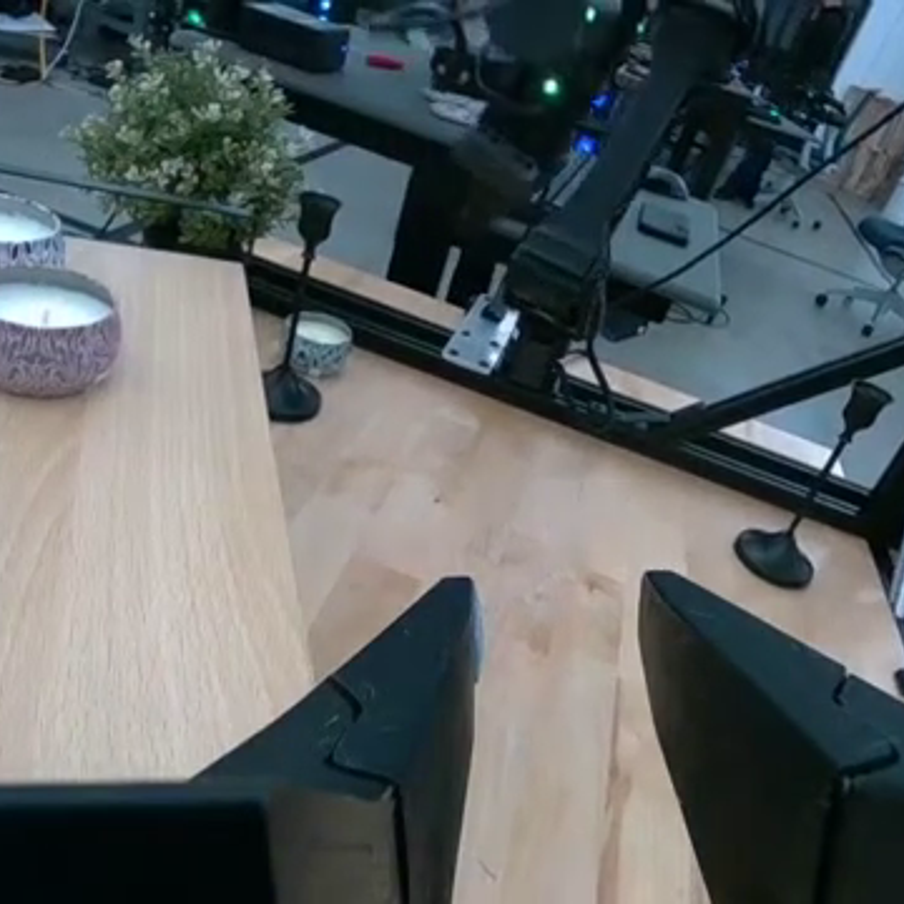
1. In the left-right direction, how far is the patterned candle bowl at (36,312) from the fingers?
19.3 centimeters left
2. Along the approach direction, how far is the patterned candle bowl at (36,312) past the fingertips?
23.8 centimeters
